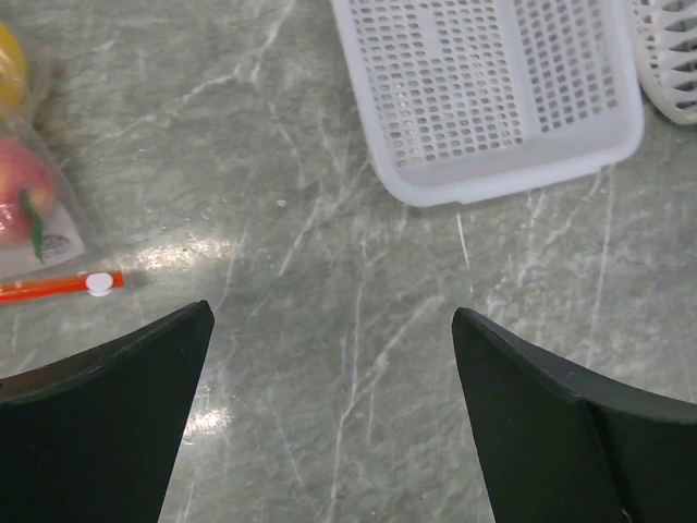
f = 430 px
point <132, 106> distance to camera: 36 centimeters
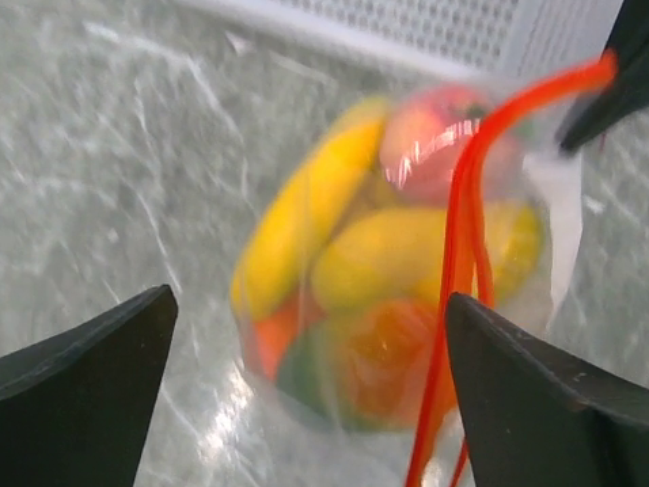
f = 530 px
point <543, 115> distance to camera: 24 centimeters
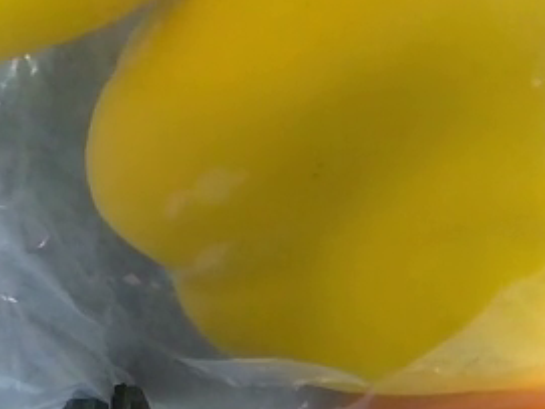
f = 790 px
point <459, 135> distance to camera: 9 centimeters
